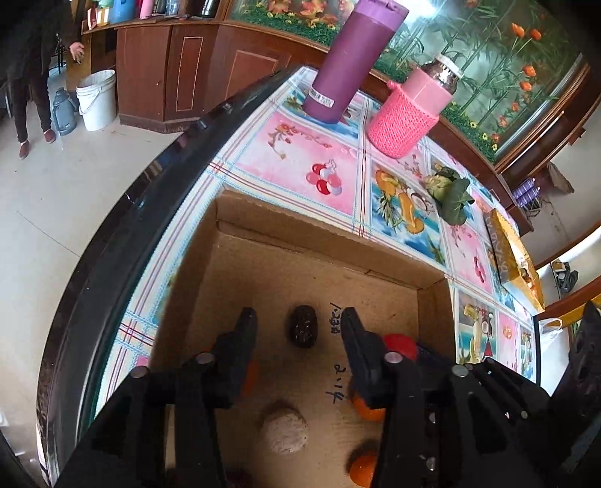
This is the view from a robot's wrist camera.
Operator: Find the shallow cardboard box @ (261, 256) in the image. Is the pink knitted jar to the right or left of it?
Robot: Right.
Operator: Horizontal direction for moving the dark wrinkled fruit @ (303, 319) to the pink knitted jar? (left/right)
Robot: Right.
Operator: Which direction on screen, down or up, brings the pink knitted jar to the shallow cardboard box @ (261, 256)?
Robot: Down.
